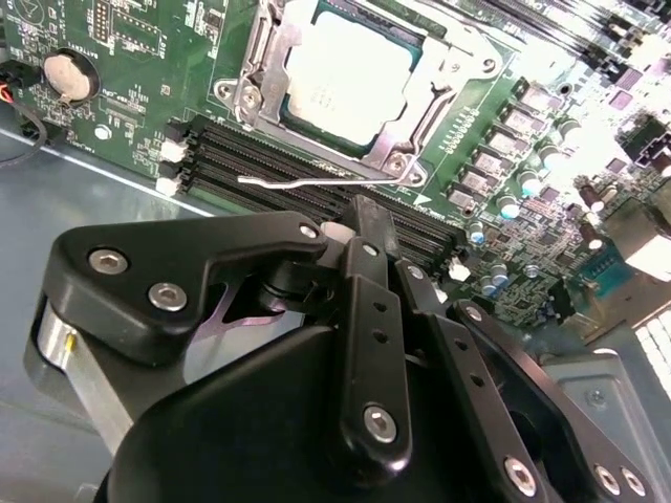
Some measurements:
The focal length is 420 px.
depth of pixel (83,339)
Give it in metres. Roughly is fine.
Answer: 0.07
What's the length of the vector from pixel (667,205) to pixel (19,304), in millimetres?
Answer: 263
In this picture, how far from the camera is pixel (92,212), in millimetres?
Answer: 192
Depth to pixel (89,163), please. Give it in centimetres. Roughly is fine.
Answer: 21
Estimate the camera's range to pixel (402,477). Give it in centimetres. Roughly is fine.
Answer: 7
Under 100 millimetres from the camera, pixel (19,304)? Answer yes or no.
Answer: No.
